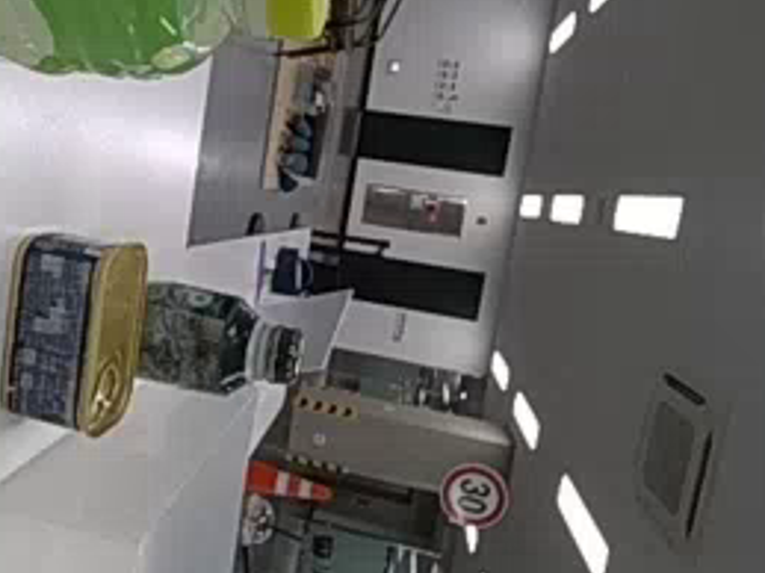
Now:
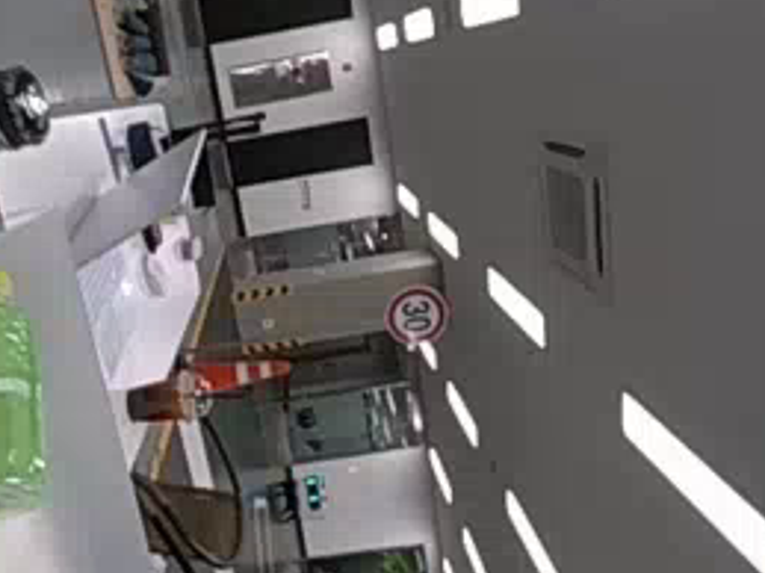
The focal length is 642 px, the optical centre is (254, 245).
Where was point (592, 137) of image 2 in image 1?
[717, 389]
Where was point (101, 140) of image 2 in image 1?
[257, 260]
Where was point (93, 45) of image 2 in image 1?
[260, 136]
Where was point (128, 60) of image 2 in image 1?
[284, 157]
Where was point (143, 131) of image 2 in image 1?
[291, 258]
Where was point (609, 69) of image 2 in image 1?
[757, 329]
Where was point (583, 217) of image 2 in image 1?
[684, 466]
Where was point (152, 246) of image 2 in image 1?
hidden
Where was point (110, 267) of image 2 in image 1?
hidden
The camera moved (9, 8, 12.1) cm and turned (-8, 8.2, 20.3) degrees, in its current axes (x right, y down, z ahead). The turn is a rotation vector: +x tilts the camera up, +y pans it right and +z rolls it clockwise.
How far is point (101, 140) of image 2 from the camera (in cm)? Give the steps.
Same point in image 1: (257, 260)
Lens distortion: small
With the camera's turn undone = (257, 260) rotated by (8, -8.2, -20.3) degrees = (155, 186)
Shift in x = 155 - 101 = 54 px
Pixels from centre = 155 - 254 = -99 px
Depth = (focal length · move right - pixels from centre · move ahead) / shift = (642 · 9 - (-99) · 12.1) / 54 = (5778 - (-1197.9)) / 54 = 6975.9 / 54 = 129.2 cm
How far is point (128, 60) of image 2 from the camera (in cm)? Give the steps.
Same point in image 1: (284, 157)
Lens distortion: small
With the camera's turn undone = (284, 157) rotated by (8, -8.2, -20.3) degrees = (143, 75)
Shift in x = 143 - 128 = 15 px
Pixels from centre = 143 - 254 = -111 px
Depth = (focal length · move right - pixels from centre · move ahead) / shift = (642 · 9 - (-111) · 12.1) / 15 = (5778 - (-1343.1)) / 15 = 7121.1 / 15 = 474.7 cm
